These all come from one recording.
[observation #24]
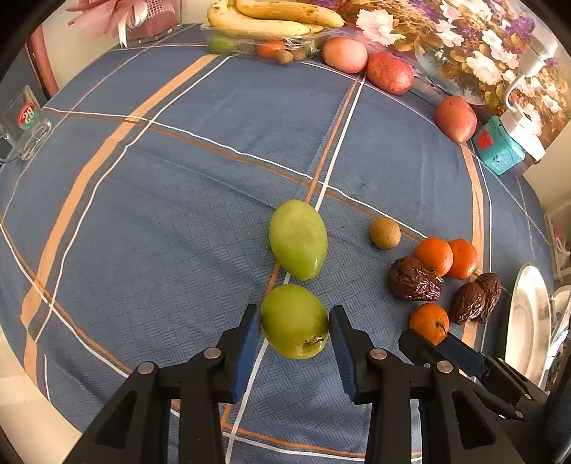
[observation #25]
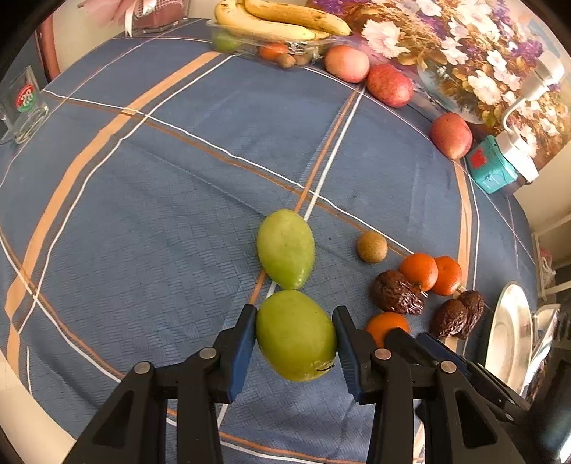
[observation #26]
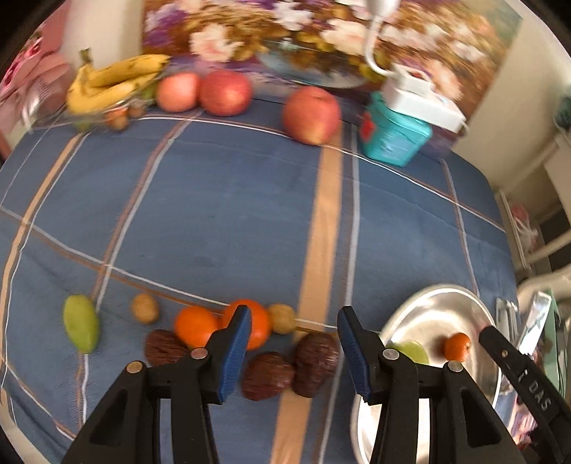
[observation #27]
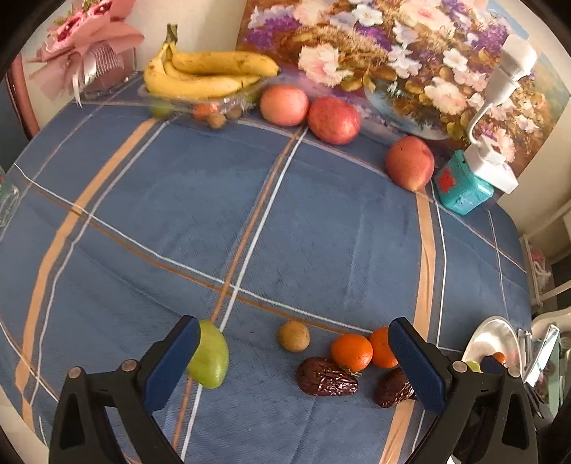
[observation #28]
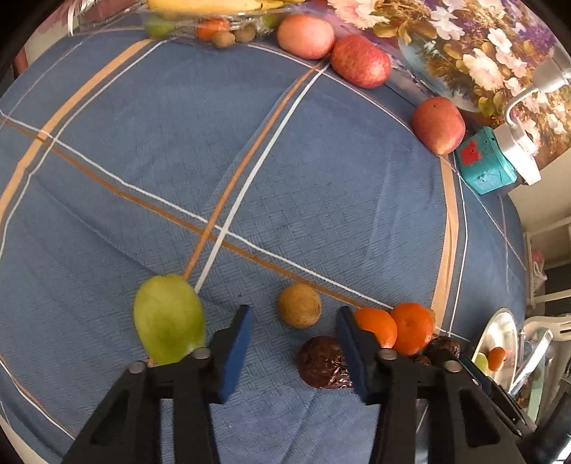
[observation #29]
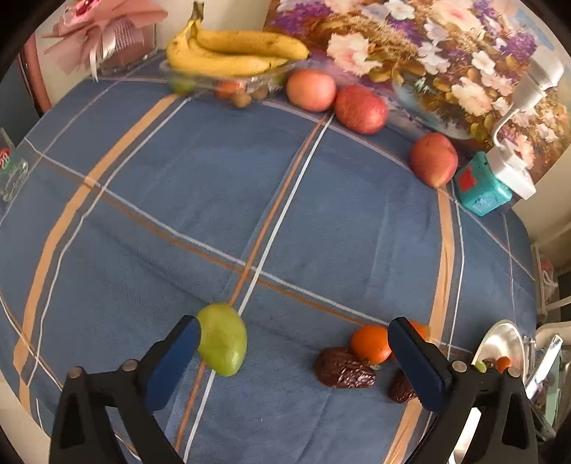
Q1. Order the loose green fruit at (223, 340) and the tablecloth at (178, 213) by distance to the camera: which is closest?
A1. loose green fruit

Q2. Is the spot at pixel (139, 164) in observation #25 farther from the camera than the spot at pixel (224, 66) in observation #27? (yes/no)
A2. No.

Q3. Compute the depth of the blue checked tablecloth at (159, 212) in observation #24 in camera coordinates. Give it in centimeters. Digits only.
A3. 15.8

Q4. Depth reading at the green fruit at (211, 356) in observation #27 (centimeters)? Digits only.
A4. 13.3

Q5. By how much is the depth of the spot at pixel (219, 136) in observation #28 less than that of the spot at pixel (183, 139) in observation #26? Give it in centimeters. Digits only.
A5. 9.5

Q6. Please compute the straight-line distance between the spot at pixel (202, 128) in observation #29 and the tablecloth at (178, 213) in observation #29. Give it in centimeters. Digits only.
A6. 11.9

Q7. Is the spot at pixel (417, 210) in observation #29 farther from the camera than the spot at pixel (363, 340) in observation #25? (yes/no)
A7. Yes.

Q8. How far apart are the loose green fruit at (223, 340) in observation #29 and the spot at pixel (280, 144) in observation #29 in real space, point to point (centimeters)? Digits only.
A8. 21.0

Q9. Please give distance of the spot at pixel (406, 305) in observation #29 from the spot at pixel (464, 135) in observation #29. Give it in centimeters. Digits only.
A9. 30.6

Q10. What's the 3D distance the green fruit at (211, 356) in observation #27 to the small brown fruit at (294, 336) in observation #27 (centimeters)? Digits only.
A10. 6.5

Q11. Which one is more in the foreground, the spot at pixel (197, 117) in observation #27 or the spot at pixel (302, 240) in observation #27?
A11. spot at pixel (302, 240) in observation #27

